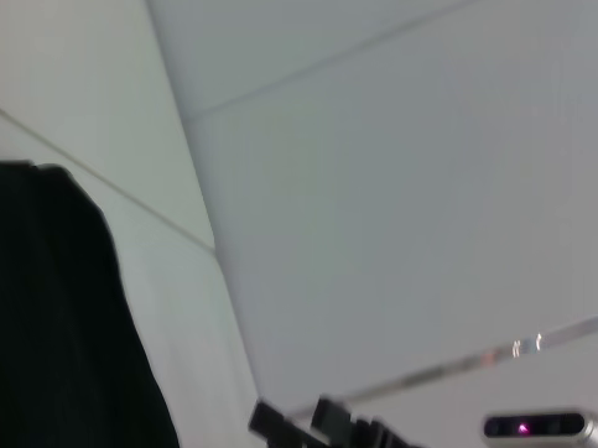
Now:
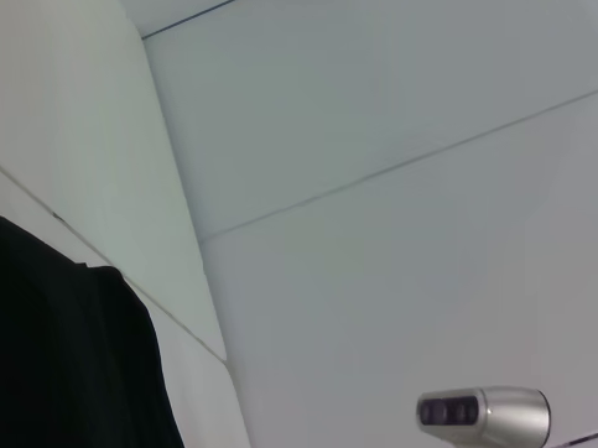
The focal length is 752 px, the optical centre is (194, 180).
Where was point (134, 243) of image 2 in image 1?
[99, 130]
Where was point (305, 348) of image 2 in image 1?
[297, 231]
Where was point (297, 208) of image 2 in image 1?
[288, 81]
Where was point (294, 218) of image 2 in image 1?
[284, 92]
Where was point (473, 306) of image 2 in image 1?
[478, 181]
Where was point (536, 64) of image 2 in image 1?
out of view
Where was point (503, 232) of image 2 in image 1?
[513, 98]
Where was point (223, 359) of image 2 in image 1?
[210, 247]
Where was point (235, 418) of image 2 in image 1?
[224, 306]
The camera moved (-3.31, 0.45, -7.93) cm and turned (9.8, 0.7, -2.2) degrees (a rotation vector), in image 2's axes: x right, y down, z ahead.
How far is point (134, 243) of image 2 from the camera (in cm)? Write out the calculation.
Match in image 1: (99, 130)
Lens distortion: small
With the camera's turn undone = (99, 130) rotated by (-9.8, -0.7, 2.2) degrees = (89, 255)
Parallax in x = 89 − 134 = -45 px
Pixels from centre = 89 − 194 = -105 px
Depth = (focal length × move right − pixels from centre × move ahead) / parallax = (752 × (-3.31) − (-105) × (-7.93)) / (-45) = (-2489.12 − 832.65) / (-45) = -3321.77 / (-45) = 73.8 cm
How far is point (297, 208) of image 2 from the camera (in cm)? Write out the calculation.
Match in image 1: (288, 81)
Lens distortion: small
With the camera's turn undone = (288, 81) rotated by (-9.8, -0.7, 2.2) degrees = (279, 214)
Parallax in x = 279 − 297 = -18 px
Pixels from centre = 279 − 194 = 85 px
Depth = (focal length × move right − pixels from centre × move ahead) / parallax = (752 × (-3.31) − 85 × (-7.93)) / (-18) = (-2489.12 − (-674.05)) / (-18) = -1815.07 / (-18) = 100.8 cm
